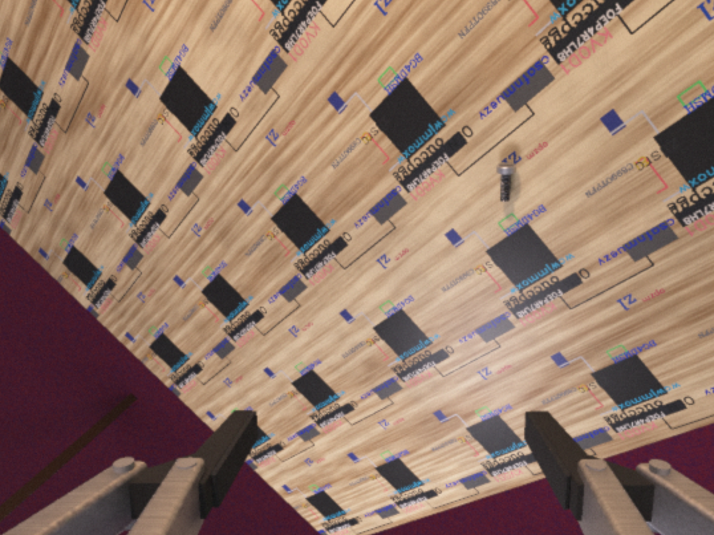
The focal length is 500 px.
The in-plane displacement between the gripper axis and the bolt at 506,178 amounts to 8.9 cm to the right and 8.6 cm up.
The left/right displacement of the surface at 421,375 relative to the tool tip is 3.2 cm to the right.
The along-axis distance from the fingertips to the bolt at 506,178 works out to 24.7 cm.
